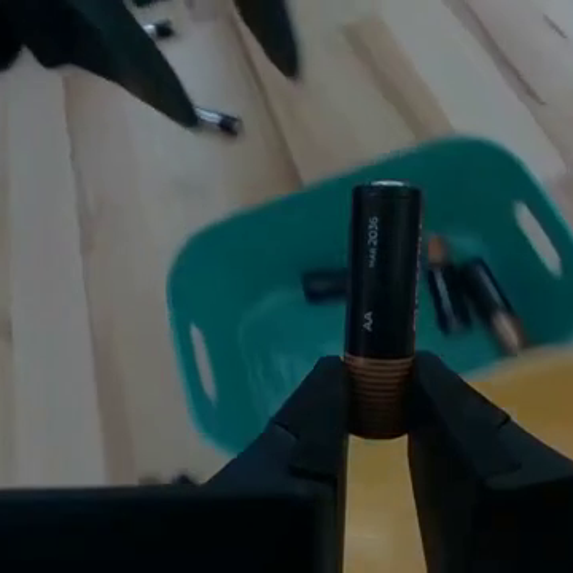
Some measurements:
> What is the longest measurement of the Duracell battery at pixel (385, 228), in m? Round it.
0.05 meters
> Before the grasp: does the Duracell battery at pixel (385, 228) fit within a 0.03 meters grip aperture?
yep
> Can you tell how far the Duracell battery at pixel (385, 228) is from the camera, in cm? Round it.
10 centimeters
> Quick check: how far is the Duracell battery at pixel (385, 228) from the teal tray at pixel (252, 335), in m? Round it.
0.17 meters
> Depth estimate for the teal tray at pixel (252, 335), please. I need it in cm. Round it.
26 centimeters
